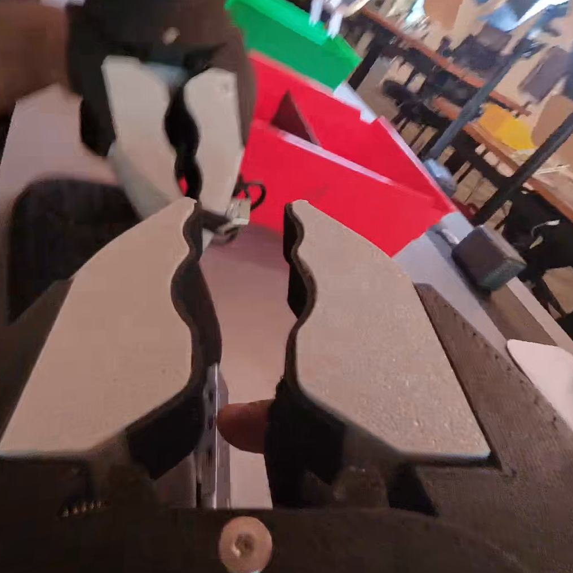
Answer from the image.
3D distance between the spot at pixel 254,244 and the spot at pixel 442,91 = 253.4 centimeters.
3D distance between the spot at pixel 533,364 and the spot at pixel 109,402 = 58.5 centimeters.
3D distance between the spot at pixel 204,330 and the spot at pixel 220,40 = 16.9 centimeters.
